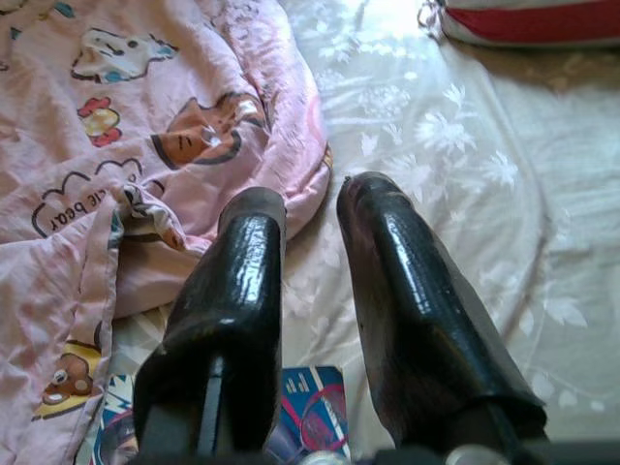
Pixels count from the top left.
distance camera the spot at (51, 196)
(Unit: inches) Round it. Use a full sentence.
The spot at (51, 196) has a depth from the camera of 17 in.
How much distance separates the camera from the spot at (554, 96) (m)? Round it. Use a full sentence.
From where the picture was taken, the spot at (554, 96) is about 0.61 m away.
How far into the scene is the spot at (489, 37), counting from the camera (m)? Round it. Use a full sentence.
The distance between the lens and the spot at (489, 37) is 0.67 m.
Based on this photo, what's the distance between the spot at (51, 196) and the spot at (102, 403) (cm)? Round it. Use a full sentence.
From the spot at (51, 196) to the spot at (102, 403) it is 24 cm.
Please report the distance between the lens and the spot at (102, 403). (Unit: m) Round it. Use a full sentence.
In camera coordinates, the spot at (102, 403) has a depth of 0.33 m.
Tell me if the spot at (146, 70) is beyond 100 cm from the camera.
Nope
